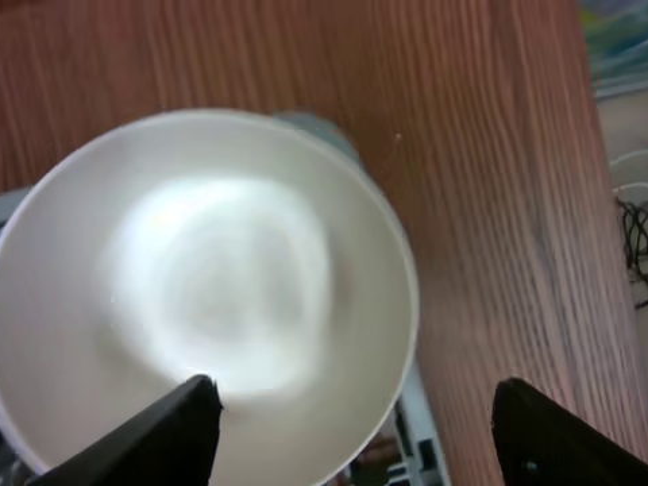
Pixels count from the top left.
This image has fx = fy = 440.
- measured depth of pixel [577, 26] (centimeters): 26
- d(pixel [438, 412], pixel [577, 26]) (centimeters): 25
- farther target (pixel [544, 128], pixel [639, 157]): pixel [639, 157]
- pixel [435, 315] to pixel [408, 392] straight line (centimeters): 5
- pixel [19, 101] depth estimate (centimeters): 27
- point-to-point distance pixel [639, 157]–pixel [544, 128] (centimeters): 119
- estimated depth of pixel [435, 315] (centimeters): 27
